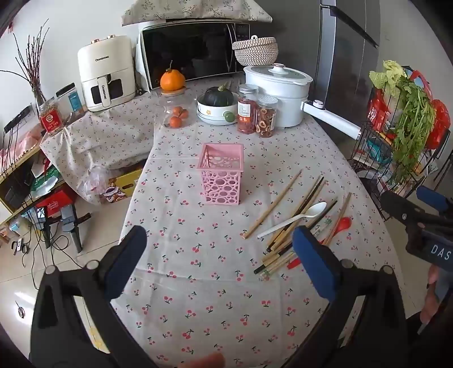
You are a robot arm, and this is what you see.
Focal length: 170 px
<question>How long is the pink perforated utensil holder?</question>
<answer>Looks like 11.9cm.</answer>
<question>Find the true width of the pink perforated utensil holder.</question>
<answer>That'd be about 6.7cm.</answer>
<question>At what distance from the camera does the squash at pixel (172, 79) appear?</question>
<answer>About 46.0cm.</answer>
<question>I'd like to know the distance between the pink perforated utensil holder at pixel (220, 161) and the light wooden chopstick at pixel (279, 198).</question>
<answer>Just about 14.4cm.</answer>
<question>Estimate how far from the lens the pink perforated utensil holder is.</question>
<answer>Approximately 35.2cm.</answer>
